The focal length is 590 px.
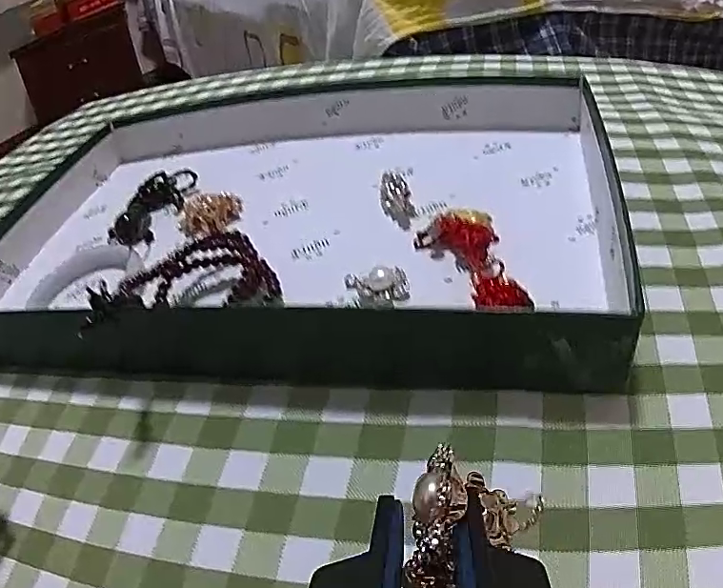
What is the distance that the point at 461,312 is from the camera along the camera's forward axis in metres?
0.166

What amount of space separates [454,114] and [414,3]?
30.5 cm

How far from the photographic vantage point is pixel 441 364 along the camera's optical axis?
0.183 meters

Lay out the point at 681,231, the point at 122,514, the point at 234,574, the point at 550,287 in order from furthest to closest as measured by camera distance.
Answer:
the point at 681,231 > the point at 550,287 > the point at 122,514 > the point at 234,574

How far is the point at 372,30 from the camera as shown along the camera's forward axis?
1.808 ft

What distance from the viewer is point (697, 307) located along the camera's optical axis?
20.1 centimetres

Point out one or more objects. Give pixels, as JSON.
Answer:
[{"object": "gold pearl-set brooch", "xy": [446, 550]}]

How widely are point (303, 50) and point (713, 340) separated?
66.8 cm

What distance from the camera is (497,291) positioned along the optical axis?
20.5 cm

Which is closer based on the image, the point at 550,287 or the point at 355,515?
the point at 355,515

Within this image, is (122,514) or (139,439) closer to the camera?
(122,514)

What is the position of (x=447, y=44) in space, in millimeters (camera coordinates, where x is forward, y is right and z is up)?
(587, 85, 271)

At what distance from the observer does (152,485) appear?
0.181 metres

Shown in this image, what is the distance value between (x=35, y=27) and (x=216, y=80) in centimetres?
187.4

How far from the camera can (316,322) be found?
0.181 m

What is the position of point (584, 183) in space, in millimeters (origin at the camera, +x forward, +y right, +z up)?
(275, 110, 58)

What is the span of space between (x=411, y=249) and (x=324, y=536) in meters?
0.135

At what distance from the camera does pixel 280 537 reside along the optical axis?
0.520 ft
